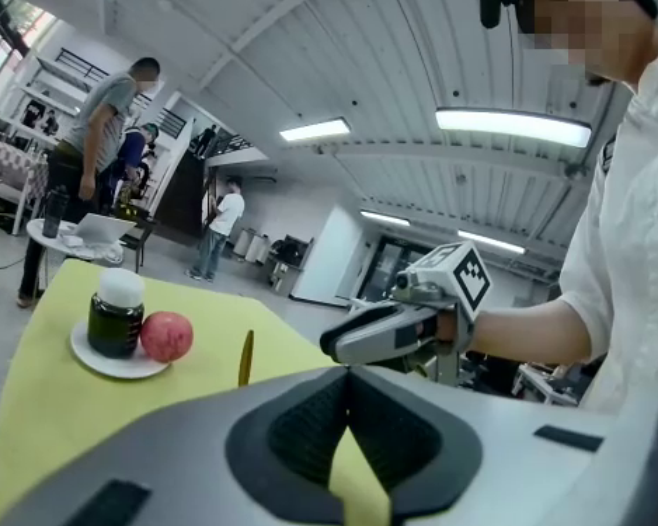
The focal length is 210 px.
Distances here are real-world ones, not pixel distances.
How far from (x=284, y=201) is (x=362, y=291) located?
277.2cm

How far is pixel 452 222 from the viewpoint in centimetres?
349.8

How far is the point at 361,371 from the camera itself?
103 millimetres

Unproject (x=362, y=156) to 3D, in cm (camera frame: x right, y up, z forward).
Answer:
(47.5, 155.9, 287.5)

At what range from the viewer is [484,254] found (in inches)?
149.07

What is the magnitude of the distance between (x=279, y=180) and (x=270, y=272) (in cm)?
235.6

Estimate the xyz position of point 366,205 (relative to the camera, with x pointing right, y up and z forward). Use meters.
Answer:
(0.834, 1.287, 4.579)

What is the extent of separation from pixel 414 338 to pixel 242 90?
3667 mm

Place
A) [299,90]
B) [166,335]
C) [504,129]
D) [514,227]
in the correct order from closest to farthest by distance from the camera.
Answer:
[166,335] → [504,129] → [299,90] → [514,227]

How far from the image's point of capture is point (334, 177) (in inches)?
159.22

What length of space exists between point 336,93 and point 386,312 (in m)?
2.694

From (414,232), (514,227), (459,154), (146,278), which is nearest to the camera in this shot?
(146,278)

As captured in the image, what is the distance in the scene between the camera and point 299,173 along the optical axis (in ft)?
14.900

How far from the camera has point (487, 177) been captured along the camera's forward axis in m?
2.156

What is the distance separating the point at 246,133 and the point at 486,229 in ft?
14.892

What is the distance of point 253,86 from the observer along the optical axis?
232.3 centimetres

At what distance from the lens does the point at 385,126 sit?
2.276 metres

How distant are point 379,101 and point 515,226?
2.849 metres

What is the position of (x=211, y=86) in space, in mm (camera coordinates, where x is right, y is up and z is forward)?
(-1843, 2693, 2488)

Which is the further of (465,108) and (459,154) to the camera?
(459,154)

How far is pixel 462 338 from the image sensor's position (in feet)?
0.600

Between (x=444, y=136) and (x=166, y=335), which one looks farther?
(x=444, y=136)

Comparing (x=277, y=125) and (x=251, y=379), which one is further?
(x=277, y=125)
